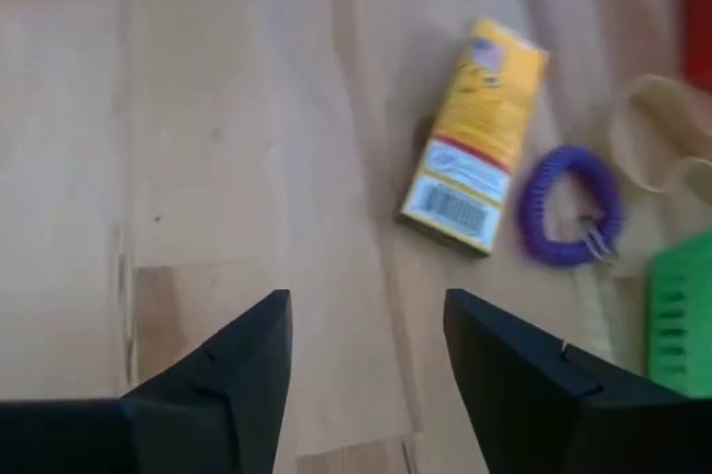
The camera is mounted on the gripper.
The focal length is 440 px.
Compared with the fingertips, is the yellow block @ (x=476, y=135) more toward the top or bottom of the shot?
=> Top
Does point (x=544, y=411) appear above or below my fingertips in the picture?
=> Below
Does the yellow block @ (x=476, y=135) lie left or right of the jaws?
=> Right
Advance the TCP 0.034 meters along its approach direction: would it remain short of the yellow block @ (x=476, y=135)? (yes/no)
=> Yes
